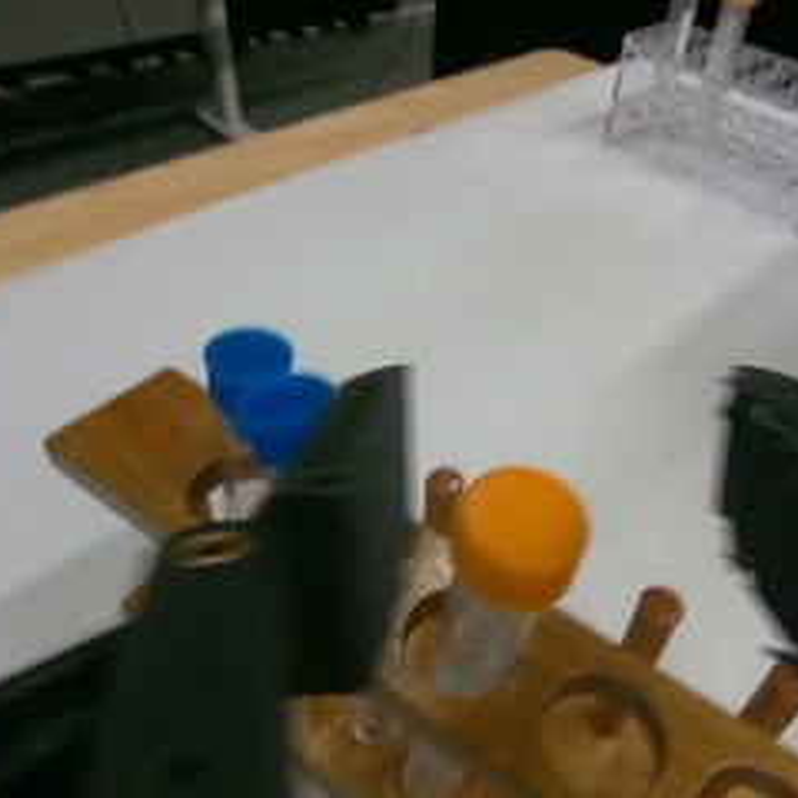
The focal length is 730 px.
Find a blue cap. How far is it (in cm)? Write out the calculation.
Location: (284, 407)
Edges: (252, 449), (304, 376)
Apparent size = √((304 - 252)² + (449 - 376)²) = 90 px
Actual size ≈ 1.6 cm
Distance from the camera = focal length · actual size / apparent size = 730 · 1.6 / 90 = 13.0 cm
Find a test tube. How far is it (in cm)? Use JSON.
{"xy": [520, 517], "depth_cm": 11.2}
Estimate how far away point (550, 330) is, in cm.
35.2
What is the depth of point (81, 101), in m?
1.841
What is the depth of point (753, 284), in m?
0.402
